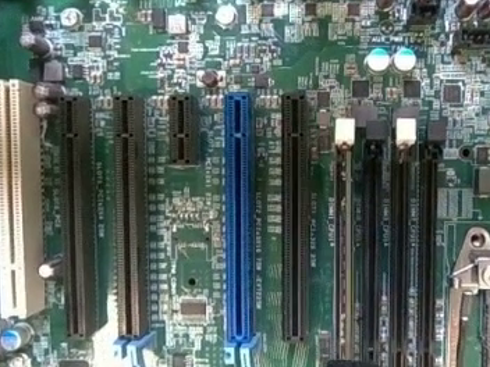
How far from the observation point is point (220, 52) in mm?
208

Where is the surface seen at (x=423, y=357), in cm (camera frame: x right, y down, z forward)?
(6.7, 6.5, 19.6)

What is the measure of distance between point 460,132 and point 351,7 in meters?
0.061

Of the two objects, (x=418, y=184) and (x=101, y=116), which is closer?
(x=418, y=184)

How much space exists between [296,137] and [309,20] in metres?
0.044

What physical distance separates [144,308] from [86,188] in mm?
50

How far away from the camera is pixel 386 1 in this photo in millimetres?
190

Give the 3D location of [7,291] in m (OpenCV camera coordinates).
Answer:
(-0.085, 0.039, 0.206)

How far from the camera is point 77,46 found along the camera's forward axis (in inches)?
8.52

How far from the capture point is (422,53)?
0.644 ft

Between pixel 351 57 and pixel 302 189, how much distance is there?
5.2 centimetres

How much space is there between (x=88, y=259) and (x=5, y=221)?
1.24 inches

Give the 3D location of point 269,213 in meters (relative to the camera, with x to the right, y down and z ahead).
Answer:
(0.010, 0.011, 0.206)

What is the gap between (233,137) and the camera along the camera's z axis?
0.654ft

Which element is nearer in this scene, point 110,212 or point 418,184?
point 418,184

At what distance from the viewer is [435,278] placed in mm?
196

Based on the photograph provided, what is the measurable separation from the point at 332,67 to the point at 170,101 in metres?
0.060

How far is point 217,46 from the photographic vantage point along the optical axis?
8.20 inches

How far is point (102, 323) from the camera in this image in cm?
21.7

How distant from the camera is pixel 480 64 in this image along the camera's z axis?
7.60 inches
